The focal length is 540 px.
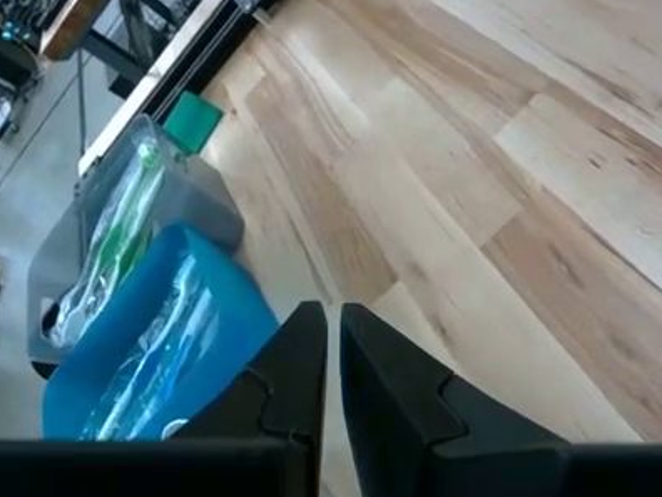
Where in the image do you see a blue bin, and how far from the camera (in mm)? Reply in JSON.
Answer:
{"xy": [162, 343], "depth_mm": 367}

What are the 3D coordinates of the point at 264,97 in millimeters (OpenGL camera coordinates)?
(-63, 142, -505)

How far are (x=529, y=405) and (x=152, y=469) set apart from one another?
236 millimetres

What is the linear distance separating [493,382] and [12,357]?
341.5 cm

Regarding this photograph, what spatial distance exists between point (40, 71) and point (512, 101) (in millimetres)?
5838

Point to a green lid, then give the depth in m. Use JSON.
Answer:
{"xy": [191, 122], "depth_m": 0.553}

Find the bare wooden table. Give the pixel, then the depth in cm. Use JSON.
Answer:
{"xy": [622, 151], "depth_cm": 26.0}

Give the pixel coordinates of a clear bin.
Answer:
(129, 226)

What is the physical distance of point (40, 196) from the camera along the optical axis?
12.288 ft

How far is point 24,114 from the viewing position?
5010 millimetres

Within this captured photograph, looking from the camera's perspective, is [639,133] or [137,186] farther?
[137,186]

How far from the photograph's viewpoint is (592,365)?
23.2 centimetres

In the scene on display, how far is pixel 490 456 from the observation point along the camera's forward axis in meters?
0.047

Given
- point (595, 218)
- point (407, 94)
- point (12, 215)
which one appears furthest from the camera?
point (12, 215)

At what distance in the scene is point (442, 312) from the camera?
290 mm

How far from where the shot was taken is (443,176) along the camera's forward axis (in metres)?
0.325

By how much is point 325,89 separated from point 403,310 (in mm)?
219

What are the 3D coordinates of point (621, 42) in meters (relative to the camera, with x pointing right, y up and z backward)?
(0.147, 0.105, -0.283)

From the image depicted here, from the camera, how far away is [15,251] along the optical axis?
144.89 inches

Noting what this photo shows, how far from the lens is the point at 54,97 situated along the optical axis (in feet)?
15.158

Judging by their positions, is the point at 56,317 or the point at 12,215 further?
the point at 12,215
